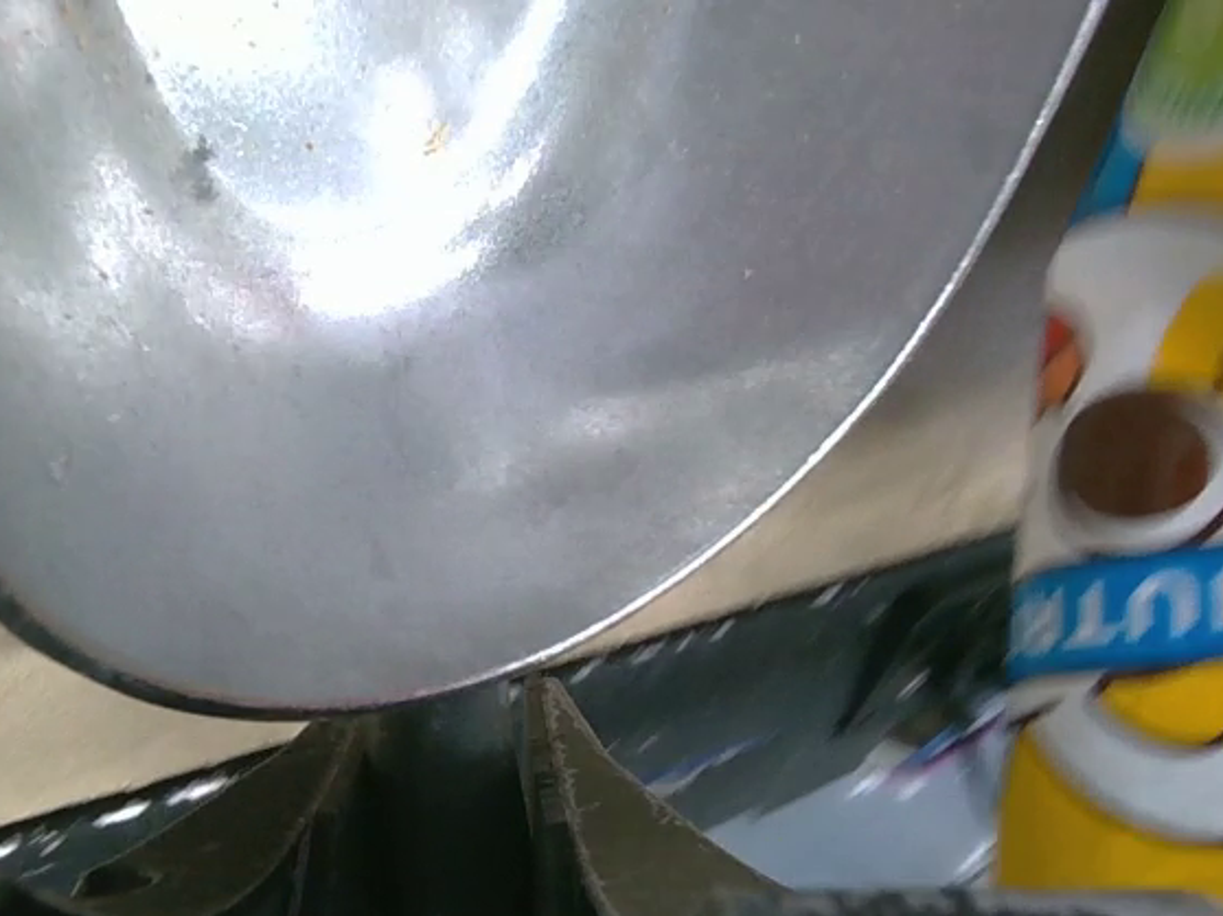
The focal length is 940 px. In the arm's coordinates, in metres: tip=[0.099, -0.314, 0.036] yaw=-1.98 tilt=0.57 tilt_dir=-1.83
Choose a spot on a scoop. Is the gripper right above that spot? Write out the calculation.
Scoop: pixel (351, 312)
Spot straight below the gripper: (378, 575)
Gap right in the image ~ -0.002 m
Gap up in the image ~ 0.058 m
Image right, in the arm's axes = (cos(yaw), sin(yaw)) = (cos(-1.98), sin(-1.98)) = (-0.398, -0.917)
Image up, in the arm's axes = (-sin(yaw), cos(yaw)) = (0.917, -0.398)
Move = gap right * image right + gap up * image up = -0.002 * (-0.398, -0.917) + 0.058 * (0.917, -0.398) = (0.054, -0.021) m
Goal = tip + move = (0.099, -0.314) + (0.054, -0.021) = (0.153, -0.335) m
Length of the move = sqrt(0.054**2 + (-0.021)**2) = 0.058 m
Lined up (within 0.02 m)? 0.058 >= 0.02, so no
